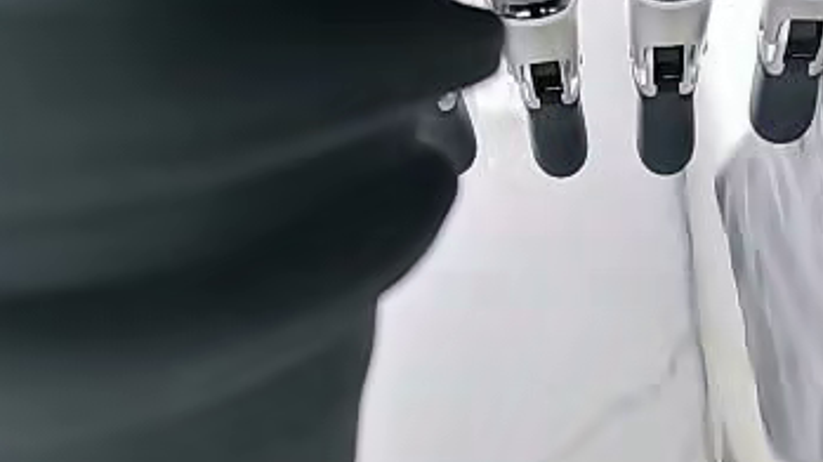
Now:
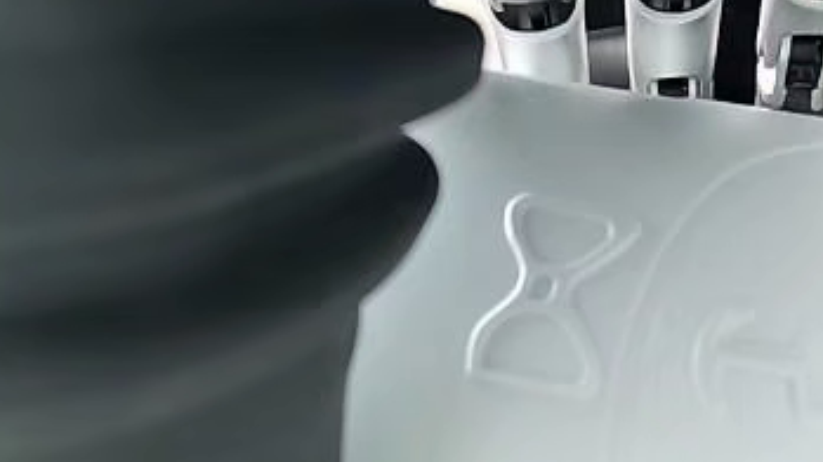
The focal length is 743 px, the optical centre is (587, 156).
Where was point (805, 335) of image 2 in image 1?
out of view
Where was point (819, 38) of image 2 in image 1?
on the gripper
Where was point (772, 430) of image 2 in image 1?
out of view
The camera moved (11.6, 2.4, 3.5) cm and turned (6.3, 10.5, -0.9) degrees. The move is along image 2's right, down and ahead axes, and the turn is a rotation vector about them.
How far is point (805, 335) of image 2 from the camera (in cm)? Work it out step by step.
Match in image 1: out of view, so can't triangulate
Estimated depth ≈ 9.1 cm
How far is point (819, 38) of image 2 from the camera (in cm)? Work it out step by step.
Match in image 1: it moves with the camera, so can't triangulate
Estimated depth ≈ 14.1 cm
